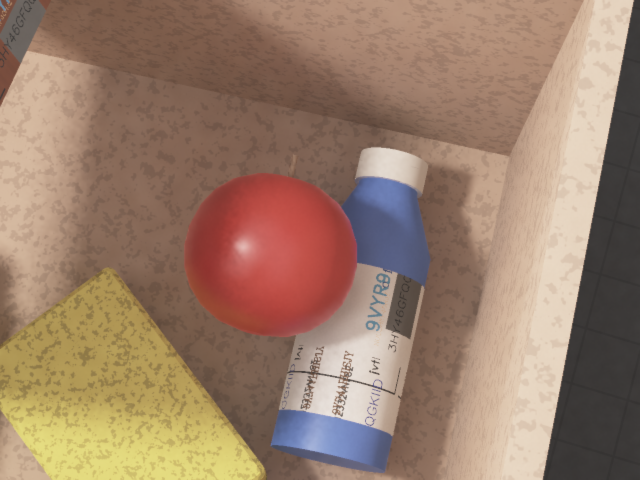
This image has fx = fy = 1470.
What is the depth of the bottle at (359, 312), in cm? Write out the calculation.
True size: about 13.6 cm
Edge pixels: (326, 463), (396, 150)
Apparent size = sqrt((396 - 326)^2 + (463 - 150)^2) = 321 px
Distance = focal length * true size / apparent size = 1470 * 13.6 / 321 = 62.3 cm
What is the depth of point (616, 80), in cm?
44.9
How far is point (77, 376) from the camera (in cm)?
60.6
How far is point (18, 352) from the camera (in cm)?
60.9
